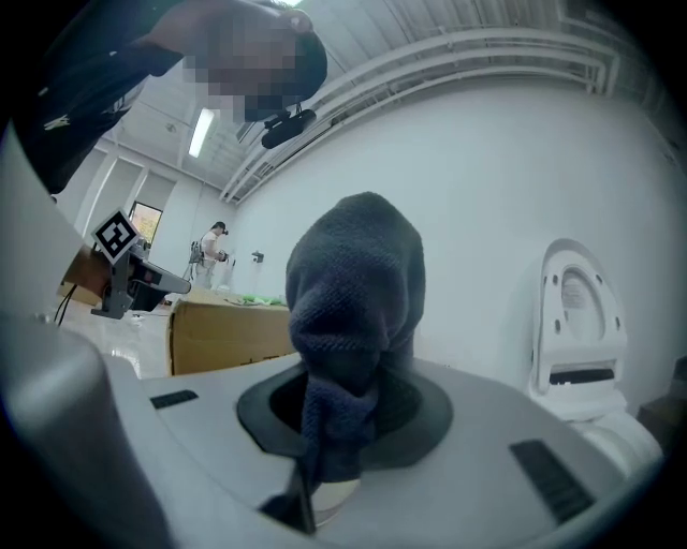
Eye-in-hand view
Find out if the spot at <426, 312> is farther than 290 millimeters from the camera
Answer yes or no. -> yes
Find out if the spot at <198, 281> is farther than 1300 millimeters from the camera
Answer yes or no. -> yes
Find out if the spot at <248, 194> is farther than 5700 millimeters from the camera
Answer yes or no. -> no
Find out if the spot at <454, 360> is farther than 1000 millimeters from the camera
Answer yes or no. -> no
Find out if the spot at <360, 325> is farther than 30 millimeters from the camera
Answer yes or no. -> yes
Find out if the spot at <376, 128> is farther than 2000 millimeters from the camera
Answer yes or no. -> no
